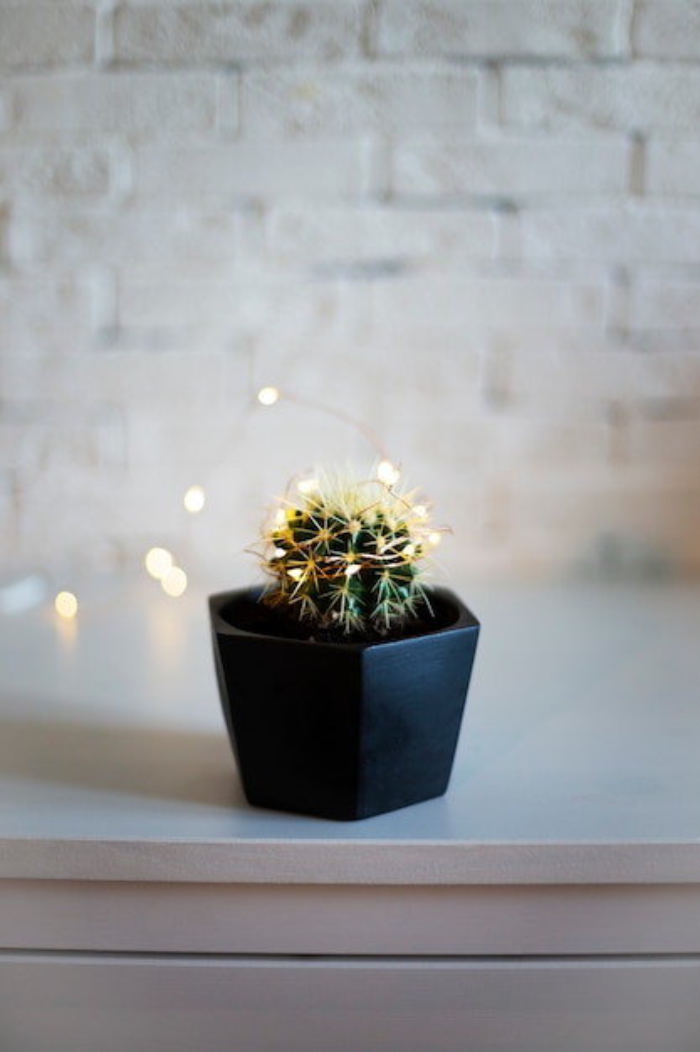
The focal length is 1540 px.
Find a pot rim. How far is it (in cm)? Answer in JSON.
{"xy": [255, 592], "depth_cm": 61.6}
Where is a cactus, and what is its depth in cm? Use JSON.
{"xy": [348, 555], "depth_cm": 56.1}
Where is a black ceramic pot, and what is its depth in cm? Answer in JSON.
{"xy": [341, 710], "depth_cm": 55.0}
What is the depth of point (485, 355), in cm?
91.7
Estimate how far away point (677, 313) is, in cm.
91.4
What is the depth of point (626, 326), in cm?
91.6
